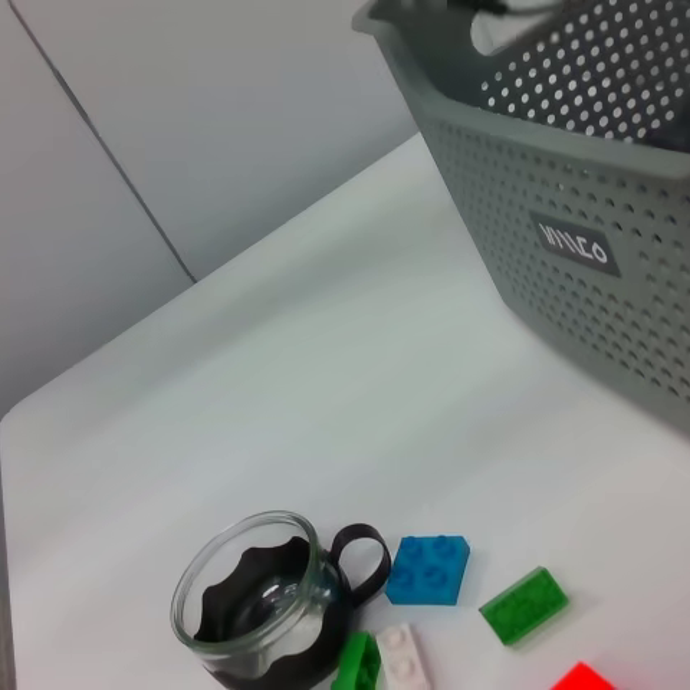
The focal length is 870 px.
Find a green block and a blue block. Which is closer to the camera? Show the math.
Green block: at (526, 603), depth ≈ 34.9 cm
Blue block: at (429, 569), depth ≈ 38.6 cm
Depths: 34.9 < 38.6
Answer: green block
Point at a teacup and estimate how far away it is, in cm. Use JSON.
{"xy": [265, 603], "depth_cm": 41.3}
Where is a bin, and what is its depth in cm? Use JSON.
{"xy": [572, 252], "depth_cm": 36.5}
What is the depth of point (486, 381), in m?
0.488
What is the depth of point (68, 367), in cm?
88.1
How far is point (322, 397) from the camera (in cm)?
56.0
